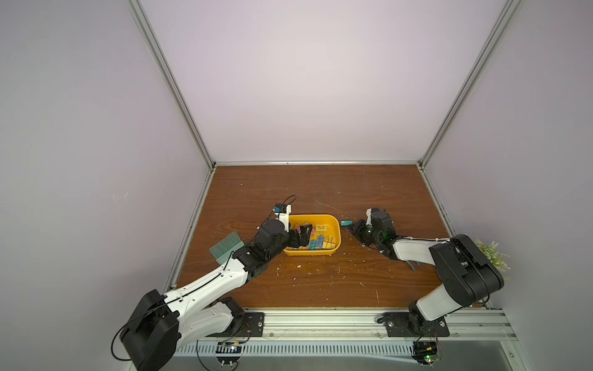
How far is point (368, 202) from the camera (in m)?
1.088
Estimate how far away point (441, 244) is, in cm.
50.4
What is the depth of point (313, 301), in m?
0.798
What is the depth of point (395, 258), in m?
0.679
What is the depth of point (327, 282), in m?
0.840
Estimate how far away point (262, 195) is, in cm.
111.0
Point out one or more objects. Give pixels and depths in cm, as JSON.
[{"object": "aluminium front rail", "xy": [500, 326], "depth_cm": 75.1}]
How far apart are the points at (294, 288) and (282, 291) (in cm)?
4.4
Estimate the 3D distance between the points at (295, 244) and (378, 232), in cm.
27.7
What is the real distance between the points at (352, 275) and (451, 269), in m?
0.449
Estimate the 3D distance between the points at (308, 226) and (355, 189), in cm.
46.4
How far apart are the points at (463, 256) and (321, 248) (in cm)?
50.4
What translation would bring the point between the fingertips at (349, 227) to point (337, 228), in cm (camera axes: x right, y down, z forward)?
-5.4, -0.5, -3.7
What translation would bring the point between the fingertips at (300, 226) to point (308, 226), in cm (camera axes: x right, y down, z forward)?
2.6, -1.1, -6.2
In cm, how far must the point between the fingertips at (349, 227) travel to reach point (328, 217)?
9.9
